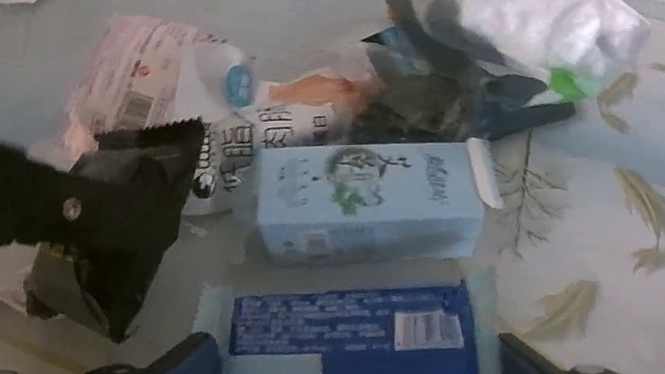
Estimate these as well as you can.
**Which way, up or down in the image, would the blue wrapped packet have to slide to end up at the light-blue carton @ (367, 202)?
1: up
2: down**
1

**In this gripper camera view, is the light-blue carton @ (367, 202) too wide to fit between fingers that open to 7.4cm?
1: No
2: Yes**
1

